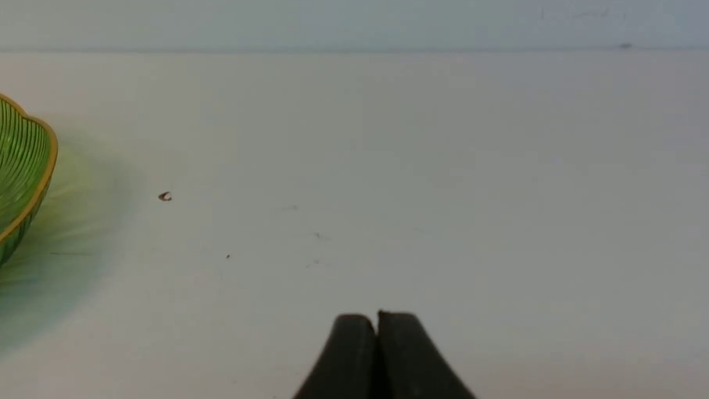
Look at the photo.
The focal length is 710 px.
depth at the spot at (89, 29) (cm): 58.7
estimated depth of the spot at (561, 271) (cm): 35.7
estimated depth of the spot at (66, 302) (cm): 35.7
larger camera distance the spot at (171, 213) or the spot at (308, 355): spot at (171, 213)
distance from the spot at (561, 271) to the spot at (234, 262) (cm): 16.8
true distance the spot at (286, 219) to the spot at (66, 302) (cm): 12.1
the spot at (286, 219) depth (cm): 39.9
